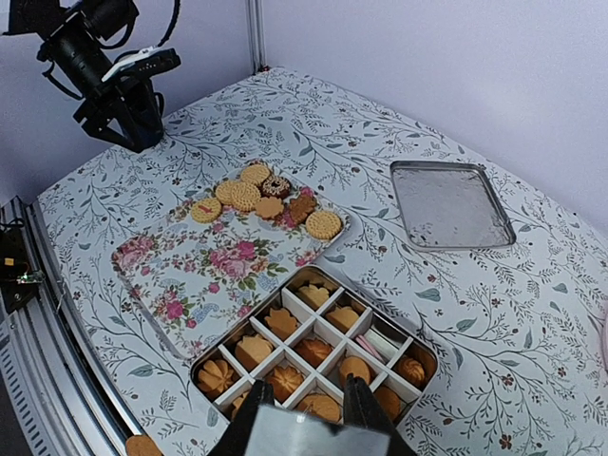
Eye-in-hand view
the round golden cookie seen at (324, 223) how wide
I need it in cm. Looks like 4.8 cm.
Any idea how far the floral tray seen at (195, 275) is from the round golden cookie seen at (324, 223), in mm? They're about 186 mm apart.
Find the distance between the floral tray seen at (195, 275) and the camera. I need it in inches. The depth is 15.7 in.
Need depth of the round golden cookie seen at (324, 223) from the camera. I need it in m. It's 0.441 m away.
